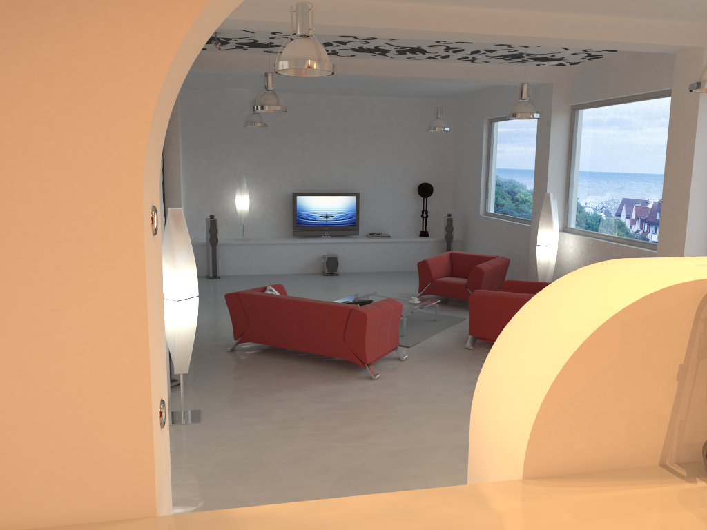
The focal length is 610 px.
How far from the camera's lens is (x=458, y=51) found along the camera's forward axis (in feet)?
24.2

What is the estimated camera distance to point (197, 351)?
277 inches

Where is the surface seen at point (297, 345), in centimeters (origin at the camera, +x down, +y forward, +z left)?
(86, 656, 60)

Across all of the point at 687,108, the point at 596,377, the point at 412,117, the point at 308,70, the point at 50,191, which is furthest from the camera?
the point at 412,117

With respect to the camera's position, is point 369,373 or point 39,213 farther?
point 369,373

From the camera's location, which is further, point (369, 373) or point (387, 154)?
point (387, 154)

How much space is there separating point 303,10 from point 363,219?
909cm

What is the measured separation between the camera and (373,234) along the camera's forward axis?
494 inches

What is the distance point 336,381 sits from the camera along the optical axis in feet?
20.0

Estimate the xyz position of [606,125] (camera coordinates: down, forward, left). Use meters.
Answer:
(-1.81, 7.97, -3.29)

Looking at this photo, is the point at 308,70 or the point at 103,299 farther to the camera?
the point at 308,70

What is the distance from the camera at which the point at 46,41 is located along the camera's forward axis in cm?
172

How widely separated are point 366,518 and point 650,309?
128 cm

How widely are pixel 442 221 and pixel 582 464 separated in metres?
11.0

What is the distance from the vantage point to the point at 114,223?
1837mm

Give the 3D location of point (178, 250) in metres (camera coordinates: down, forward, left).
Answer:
(-0.11, 4.87, 1.39)

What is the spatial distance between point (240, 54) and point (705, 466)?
6.93m

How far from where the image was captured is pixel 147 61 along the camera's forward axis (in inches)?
70.2

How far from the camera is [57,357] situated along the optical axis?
1.87 meters

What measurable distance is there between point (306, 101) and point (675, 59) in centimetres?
732

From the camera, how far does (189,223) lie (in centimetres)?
1206

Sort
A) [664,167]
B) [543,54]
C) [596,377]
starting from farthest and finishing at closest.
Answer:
[543,54]
[664,167]
[596,377]

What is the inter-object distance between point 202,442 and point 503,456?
9.79 ft
